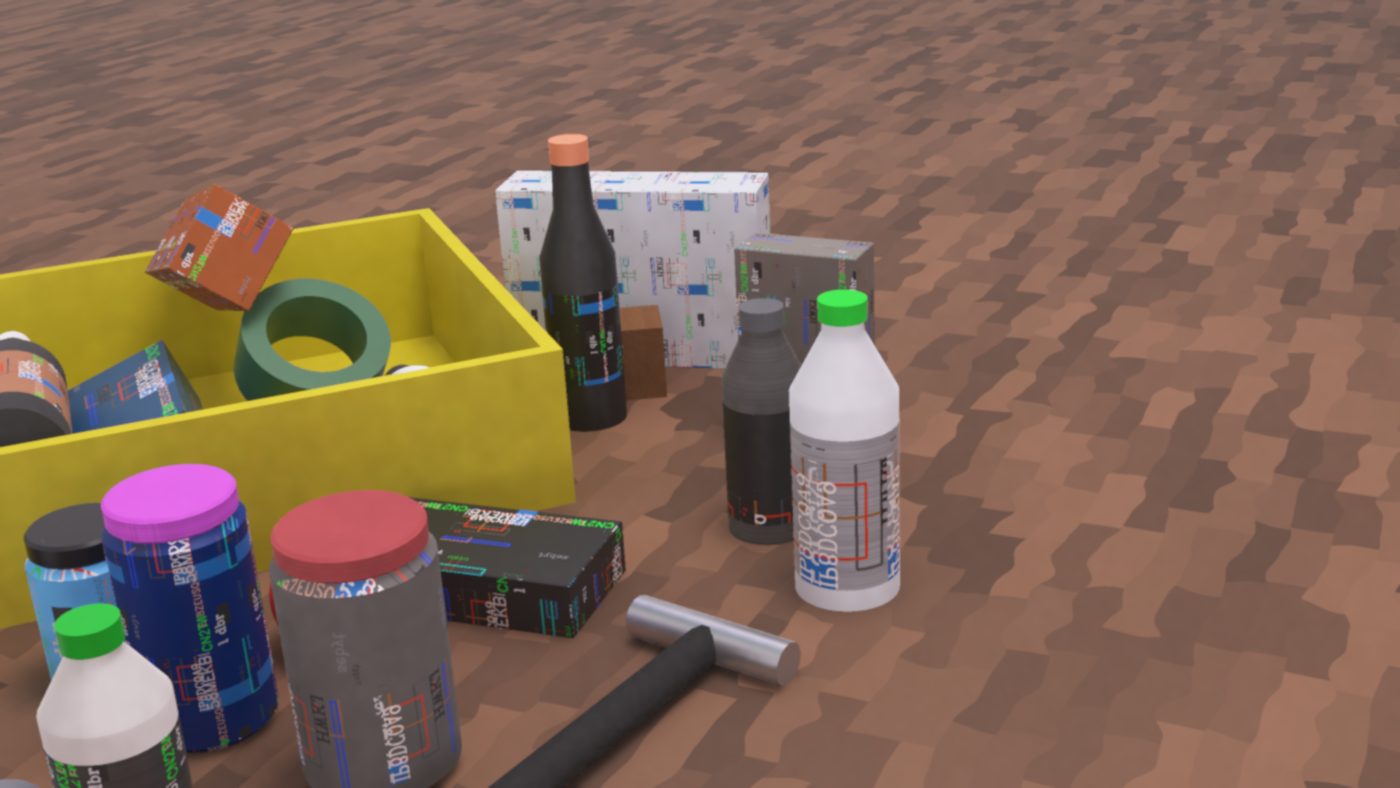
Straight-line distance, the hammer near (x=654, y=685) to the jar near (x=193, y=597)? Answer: Approx. 26 centimeters
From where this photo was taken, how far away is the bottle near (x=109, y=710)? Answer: Approx. 79 centimeters
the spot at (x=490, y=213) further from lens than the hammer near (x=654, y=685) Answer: Yes
